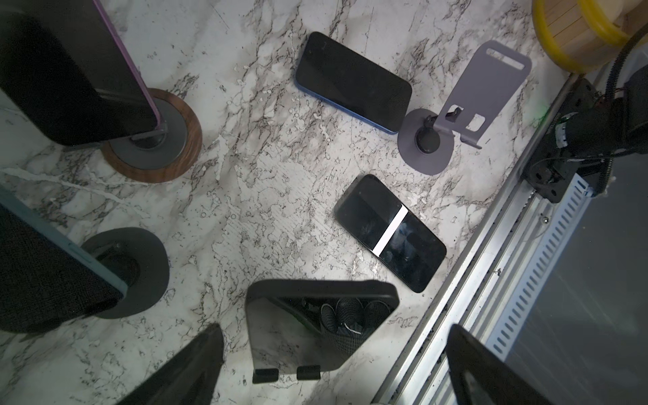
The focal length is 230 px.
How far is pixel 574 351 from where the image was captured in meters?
0.338

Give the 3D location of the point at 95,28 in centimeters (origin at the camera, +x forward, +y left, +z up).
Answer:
(13.5, 14.1, 9.9)

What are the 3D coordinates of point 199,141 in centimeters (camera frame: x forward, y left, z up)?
(24.4, 14.2, 6.5)

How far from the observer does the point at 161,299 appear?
0.231 meters

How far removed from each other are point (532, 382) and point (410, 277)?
0.240 meters

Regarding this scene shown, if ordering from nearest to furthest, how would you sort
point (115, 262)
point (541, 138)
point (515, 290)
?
point (115, 262), point (515, 290), point (541, 138)

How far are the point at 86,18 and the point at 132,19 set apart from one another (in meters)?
0.153

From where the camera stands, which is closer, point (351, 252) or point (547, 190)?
point (351, 252)

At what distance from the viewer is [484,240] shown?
31.9 centimetres

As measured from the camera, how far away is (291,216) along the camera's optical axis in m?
0.264

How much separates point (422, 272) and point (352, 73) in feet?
0.818

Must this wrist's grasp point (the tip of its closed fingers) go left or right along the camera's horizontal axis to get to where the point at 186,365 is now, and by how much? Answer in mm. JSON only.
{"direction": "left", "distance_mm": 46}

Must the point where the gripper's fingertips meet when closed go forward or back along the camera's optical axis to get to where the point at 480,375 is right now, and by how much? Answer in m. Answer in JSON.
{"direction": "back", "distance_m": 0.024}

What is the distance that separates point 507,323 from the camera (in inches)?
12.38

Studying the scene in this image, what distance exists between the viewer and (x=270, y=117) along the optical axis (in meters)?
0.265

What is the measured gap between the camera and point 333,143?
0.280 m

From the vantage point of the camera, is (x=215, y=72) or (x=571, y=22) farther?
(x=571, y=22)

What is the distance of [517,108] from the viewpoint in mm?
345

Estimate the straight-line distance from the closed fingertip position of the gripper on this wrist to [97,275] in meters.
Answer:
0.167

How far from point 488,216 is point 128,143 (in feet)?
1.441

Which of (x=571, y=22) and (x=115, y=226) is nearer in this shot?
(x=115, y=226)

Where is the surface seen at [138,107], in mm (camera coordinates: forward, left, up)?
(166, 142, 68)

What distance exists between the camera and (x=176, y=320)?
9.17 inches

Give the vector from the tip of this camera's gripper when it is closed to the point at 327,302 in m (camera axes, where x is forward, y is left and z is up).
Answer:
(0.001, 0.002, 0.012)

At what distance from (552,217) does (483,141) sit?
6.12 inches

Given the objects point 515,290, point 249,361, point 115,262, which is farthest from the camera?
point 515,290

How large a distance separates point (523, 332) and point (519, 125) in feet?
0.931
